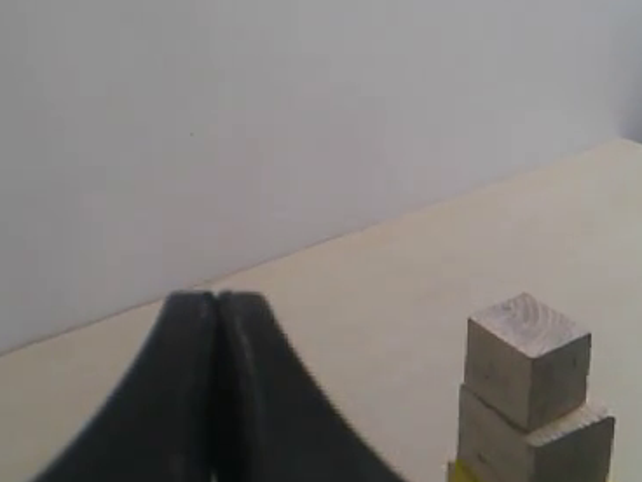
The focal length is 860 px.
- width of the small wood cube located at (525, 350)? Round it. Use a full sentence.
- To fit around the small wood cube located at (525, 350), the fingers should spread 6 centimetres.
